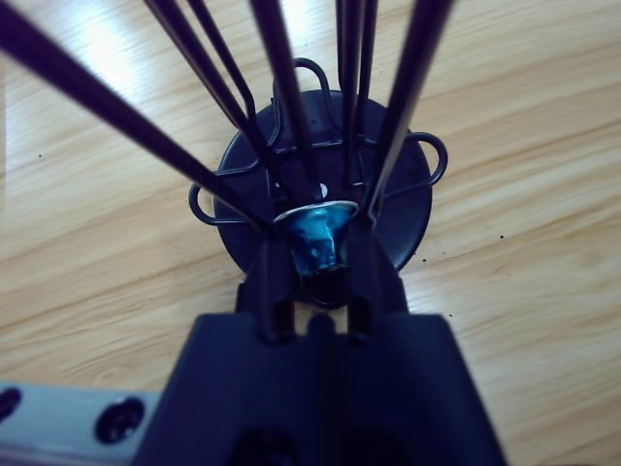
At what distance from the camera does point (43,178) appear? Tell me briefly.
About 16.7 cm.
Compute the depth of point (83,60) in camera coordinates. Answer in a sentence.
The camera is 17.4 cm from point (83,60).
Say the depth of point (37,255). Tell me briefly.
Depth: 16.2 cm.
